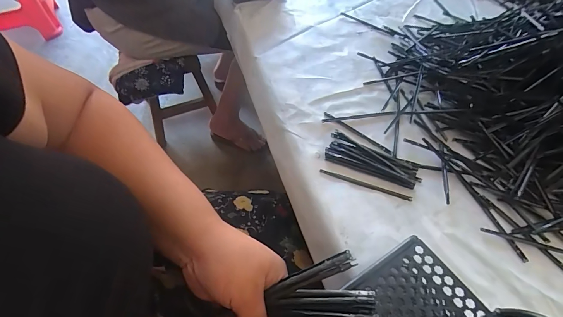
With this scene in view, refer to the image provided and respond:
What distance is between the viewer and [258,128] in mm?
1133

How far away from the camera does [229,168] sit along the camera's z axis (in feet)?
3.819

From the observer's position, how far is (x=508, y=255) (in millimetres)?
387

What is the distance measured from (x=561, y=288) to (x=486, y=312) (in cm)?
17.2

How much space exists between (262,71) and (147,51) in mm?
422

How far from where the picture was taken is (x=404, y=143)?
48.5 cm

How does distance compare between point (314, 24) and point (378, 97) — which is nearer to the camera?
point (378, 97)

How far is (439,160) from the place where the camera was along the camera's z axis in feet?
1.537

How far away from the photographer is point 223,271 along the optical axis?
10.22 inches

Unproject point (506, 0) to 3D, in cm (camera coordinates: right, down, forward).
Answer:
(58.5, -41.2, 80.4)

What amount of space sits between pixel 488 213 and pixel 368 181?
165 millimetres

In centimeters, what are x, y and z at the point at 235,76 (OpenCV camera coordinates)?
(-15.4, -27.5, 103.8)

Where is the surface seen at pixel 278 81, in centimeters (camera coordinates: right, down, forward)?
(-0.5, -14.7, 58.5)

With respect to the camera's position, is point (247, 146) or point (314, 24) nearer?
point (314, 24)

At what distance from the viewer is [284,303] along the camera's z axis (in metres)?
0.274

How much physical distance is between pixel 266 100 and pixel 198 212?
1.063 feet

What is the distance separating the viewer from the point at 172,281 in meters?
0.303

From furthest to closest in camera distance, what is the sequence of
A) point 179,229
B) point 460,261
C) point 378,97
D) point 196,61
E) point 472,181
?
point 196,61 > point 378,97 > point 472,181 > point 460,261 > point 179,229

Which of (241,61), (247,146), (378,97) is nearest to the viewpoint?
(378,97)

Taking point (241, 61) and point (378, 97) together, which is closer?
point (378, 97)

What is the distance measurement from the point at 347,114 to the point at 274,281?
345 millimetres

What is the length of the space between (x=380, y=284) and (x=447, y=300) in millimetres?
61

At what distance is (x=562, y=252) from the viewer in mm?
382
